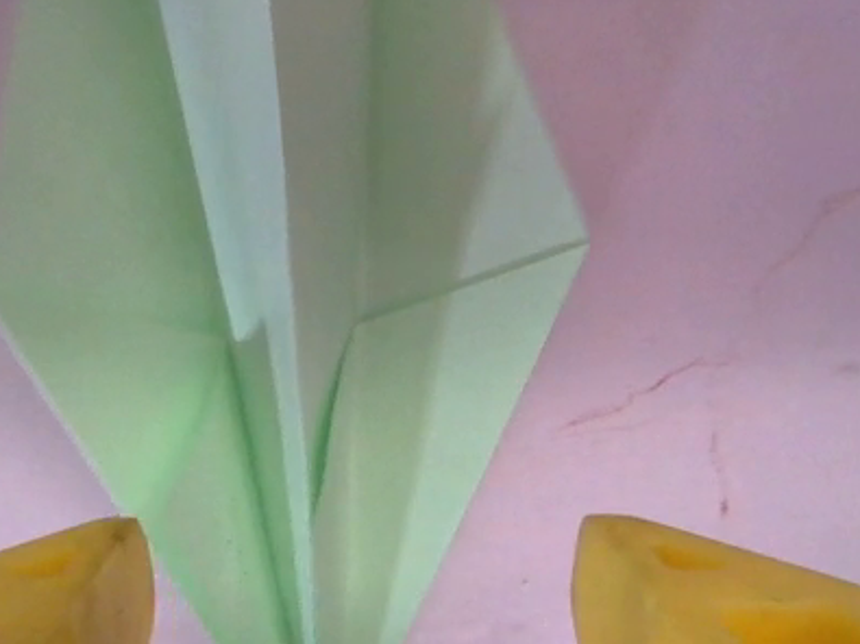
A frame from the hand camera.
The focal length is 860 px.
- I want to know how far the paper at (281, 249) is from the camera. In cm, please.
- 17.5 centimetres
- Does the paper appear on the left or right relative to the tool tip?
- Left
